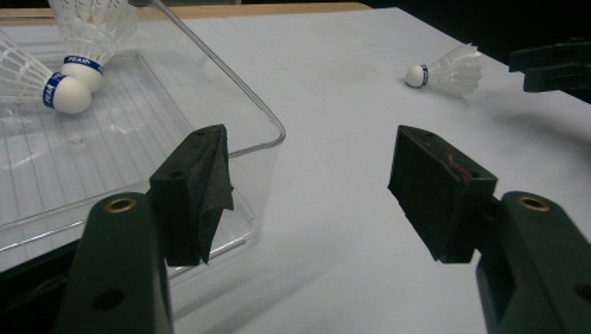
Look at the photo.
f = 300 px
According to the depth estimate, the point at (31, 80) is 20 cm from the camera.
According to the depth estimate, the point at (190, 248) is 8 cm from the camera.
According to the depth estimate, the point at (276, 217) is 19 cm from the camera.
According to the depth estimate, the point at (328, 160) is 24 cm from the camera.
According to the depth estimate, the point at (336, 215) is 21 cm from the camera.
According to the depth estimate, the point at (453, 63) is 36 cm from the camera.
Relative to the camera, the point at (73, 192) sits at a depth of 18 cm.
